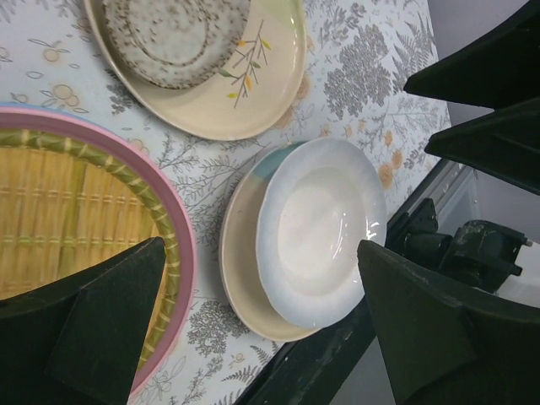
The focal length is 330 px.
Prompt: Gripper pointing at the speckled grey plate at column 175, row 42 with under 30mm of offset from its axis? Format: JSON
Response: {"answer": false}

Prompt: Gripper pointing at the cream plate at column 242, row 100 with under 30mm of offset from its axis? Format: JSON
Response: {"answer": false}

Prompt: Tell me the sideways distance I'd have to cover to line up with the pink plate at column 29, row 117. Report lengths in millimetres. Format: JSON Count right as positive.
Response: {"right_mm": -123}

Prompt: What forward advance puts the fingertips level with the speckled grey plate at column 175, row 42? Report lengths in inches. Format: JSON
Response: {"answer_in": 7.1}

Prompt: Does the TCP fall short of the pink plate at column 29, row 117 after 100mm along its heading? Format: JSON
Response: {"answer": false}

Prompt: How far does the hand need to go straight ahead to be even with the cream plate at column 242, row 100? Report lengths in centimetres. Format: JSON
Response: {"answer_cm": 19.2}

